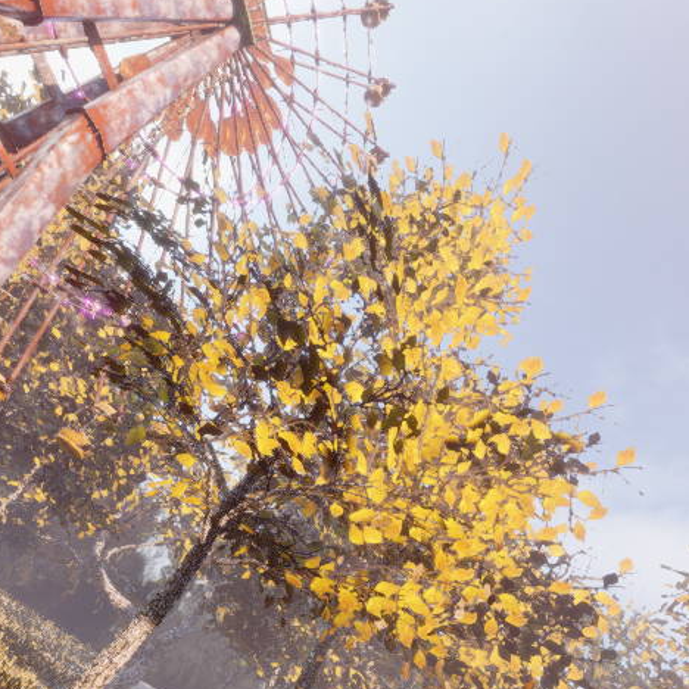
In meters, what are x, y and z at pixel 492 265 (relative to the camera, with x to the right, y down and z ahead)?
(4.85, -2.52, 16.15)

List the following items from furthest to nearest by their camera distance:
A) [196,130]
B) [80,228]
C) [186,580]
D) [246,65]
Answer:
[246,65]
[196,130]
[186,580]
[80,228]

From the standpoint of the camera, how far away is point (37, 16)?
50.9 feet

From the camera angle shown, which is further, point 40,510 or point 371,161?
point 40,510

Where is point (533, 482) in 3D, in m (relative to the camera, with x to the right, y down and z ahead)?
(5.02, 3.73, 12.62)

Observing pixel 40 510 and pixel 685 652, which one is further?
pixel 40 510

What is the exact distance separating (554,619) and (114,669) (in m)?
23.7

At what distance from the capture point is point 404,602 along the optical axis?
37.5 feet

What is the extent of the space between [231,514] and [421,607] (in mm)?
5048

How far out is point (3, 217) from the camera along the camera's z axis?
14612mm

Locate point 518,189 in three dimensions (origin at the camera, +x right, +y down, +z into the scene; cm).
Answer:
(513, -453, 1473)

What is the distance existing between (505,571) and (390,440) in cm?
488

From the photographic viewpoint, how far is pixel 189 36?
85.1 ft

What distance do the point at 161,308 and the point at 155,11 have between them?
16.9 metres

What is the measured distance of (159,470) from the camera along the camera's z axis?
158 ft

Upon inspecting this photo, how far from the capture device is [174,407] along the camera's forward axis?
11128 millimetres

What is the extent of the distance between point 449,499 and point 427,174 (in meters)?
9.41

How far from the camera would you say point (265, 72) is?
28.6 metres

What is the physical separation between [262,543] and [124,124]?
53.8 feet

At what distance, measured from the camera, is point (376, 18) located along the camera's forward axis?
39.9 m

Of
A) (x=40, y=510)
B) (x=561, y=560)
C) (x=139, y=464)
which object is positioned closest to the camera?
(x=139, y=464)

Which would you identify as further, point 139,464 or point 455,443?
point 139,464

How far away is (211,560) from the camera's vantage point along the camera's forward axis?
426 inches
